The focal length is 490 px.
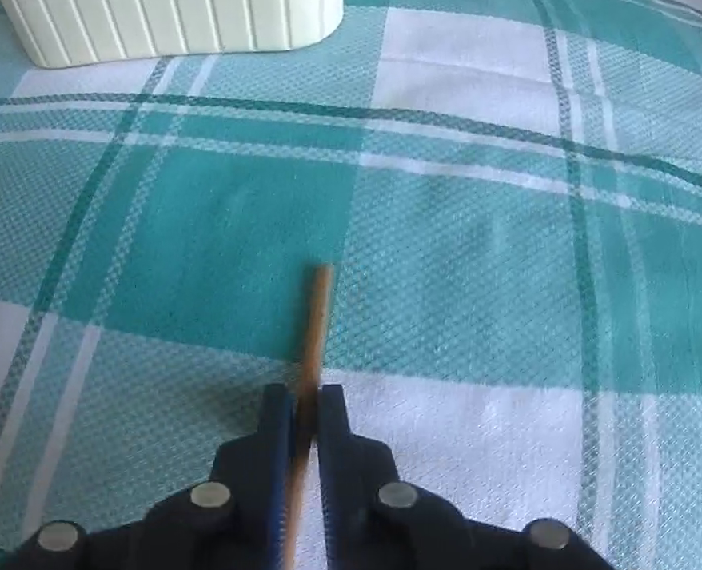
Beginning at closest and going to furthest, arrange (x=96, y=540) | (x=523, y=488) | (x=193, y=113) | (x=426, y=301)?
1. (x=96, y=540)
2. (x=523, y=488)
3. (x=426, y=301)
4. (x=193, y=113)

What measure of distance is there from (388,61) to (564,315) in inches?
4.88

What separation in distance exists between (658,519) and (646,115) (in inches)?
6.65

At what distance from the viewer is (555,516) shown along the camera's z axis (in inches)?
4.57

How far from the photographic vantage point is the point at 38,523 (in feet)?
0.348

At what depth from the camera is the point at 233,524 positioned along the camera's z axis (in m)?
0.074

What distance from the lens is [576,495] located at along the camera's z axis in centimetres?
11.9

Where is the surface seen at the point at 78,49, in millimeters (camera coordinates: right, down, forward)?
(-122, -108, 180)

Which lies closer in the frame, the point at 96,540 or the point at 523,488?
the point at 96,540

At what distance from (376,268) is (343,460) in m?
0.068

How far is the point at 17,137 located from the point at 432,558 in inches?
8.48

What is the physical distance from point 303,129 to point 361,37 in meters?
0.064

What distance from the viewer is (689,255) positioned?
15.5cm

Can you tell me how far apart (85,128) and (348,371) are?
14.2 centimetres

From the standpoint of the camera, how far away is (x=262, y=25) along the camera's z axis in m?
0.179

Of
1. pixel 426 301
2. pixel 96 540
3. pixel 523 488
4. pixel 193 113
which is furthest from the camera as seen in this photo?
pixel 193 113

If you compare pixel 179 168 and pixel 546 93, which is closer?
pixel 179 168

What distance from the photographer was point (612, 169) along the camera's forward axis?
17.1cm

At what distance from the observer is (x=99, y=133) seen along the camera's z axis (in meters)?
0.170

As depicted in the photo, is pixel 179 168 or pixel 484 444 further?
pixel 179 168

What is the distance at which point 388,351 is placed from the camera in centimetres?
13.6

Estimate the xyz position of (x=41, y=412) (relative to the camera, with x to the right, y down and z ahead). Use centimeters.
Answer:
(-9.0, 3.9, 12.1)

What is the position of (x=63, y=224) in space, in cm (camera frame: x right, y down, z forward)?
(-10.0, -2.1, 15.0)
